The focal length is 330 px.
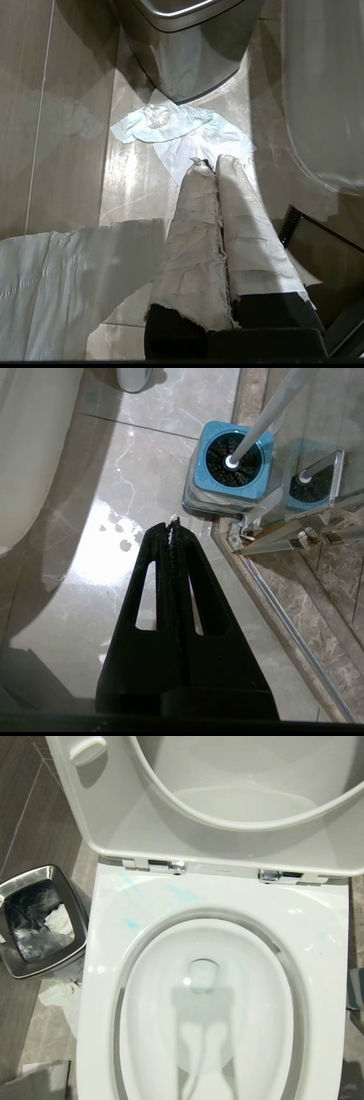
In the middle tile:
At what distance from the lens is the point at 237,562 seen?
0.604 m

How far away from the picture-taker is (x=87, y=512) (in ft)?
1.976

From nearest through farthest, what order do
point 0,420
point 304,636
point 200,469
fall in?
1. point 0,420
2. point 200,469
3. point 304,636

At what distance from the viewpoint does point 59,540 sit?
0.591 metres

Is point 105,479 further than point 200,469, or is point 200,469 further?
point 105,479

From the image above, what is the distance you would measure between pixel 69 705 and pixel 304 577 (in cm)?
47.8

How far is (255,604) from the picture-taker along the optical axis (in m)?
0.624

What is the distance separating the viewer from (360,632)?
622 millimetres

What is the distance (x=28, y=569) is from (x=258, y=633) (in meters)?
0.443

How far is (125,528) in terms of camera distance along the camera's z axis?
0.608m

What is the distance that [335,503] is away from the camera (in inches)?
12.46

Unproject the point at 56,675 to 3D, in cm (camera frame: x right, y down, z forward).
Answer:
(-22.7, 22.7, 55.9)

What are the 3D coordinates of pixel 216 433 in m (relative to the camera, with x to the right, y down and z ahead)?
(0.047, -0.165, 0.468)

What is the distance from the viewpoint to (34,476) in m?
0.534

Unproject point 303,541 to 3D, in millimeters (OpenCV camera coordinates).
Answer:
(128, -9, 368)

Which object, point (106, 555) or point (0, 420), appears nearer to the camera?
point (0, 420)

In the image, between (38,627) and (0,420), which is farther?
(38,627)

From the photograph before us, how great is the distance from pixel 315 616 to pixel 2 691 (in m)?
0.511

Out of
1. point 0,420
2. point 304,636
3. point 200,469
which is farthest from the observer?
point 304,636

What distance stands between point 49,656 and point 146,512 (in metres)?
0.322

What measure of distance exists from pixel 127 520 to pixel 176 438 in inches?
7.48

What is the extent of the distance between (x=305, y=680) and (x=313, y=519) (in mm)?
378

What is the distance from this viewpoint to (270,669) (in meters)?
0.604
